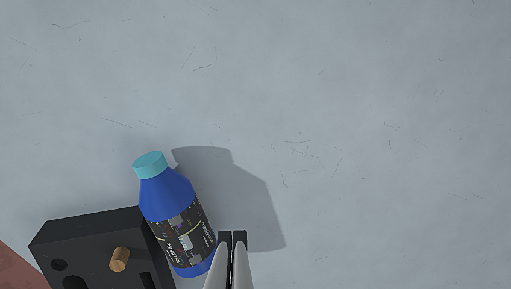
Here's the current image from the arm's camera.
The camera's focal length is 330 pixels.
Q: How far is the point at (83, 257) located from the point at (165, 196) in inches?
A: roughly 4.7 inches
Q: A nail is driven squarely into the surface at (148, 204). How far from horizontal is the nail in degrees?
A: roughly 52°
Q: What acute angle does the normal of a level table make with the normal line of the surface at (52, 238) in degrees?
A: roughly 90°
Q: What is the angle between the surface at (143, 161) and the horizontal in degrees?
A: roughly 90°
